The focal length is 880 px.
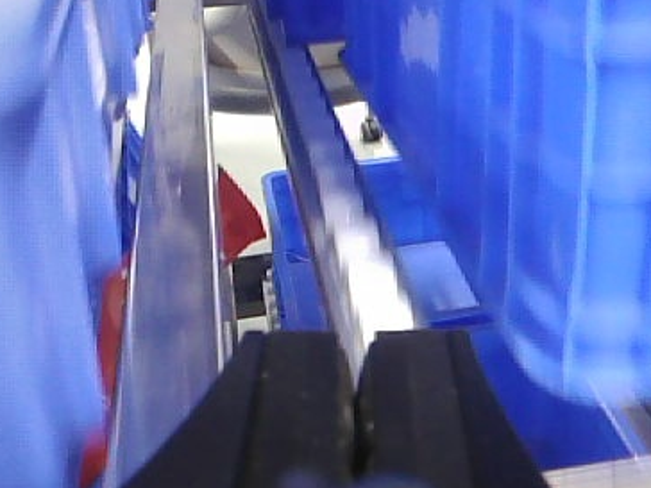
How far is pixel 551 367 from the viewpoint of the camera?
1.106 feet

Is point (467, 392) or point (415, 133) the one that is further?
point (415, 133)

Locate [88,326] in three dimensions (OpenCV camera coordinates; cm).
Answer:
(-7.3, 2.5, 27.8)

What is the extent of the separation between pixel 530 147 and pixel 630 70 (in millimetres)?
55

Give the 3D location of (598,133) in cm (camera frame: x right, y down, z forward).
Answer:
(8.7, -3.5, 27.9)

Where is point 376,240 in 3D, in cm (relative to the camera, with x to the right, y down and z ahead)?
(2.4, -0.2, 42.3)

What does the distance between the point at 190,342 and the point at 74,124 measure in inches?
3.73

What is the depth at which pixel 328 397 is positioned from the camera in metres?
0.101

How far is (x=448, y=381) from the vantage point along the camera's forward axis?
10.3 cm

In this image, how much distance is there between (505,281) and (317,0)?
1.232ft

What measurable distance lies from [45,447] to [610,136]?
0.196 metres

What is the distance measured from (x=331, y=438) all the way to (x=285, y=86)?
53.0 centimetres

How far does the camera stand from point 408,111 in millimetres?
493

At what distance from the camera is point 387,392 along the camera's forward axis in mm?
101

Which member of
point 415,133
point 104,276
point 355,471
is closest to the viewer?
point 355,471

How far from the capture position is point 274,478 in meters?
0.089

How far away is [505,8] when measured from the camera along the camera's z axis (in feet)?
0.984

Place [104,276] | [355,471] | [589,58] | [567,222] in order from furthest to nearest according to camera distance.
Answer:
[104,276] → [567,222] → [589,58] → [355,471]

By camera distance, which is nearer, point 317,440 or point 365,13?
point 317,440

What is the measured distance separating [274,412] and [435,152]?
1.177 feet

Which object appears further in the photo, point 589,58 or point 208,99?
point 208,99

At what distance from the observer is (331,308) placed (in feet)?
1.289

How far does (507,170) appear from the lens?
33.7cm
